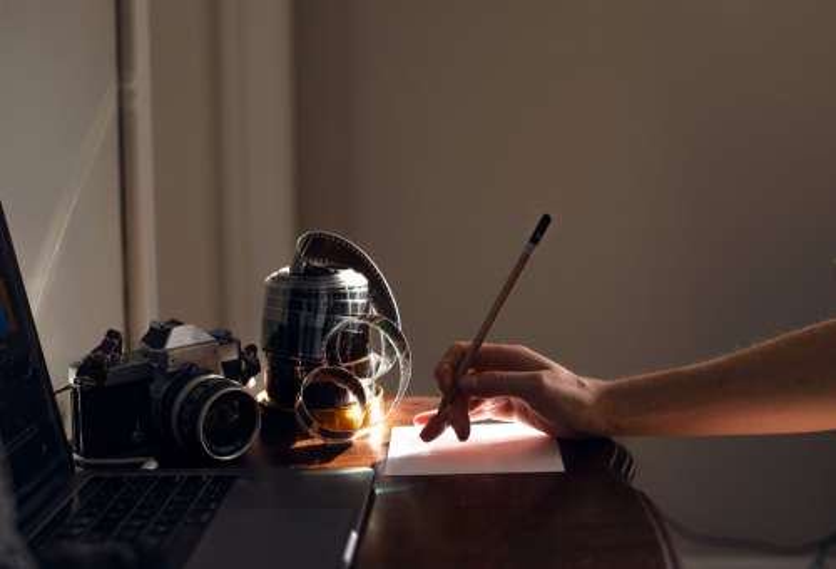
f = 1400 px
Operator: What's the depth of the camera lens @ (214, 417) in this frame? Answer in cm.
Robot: 108.2
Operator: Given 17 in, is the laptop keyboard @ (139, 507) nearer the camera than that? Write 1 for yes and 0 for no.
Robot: 0
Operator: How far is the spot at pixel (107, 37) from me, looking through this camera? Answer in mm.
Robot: 1346
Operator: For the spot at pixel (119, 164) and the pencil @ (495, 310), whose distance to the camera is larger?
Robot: spot at pixel (119, 164)
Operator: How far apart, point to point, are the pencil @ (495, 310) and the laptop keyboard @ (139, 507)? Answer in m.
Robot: 0.323
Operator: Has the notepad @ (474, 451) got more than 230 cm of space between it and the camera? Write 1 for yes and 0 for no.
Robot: 0
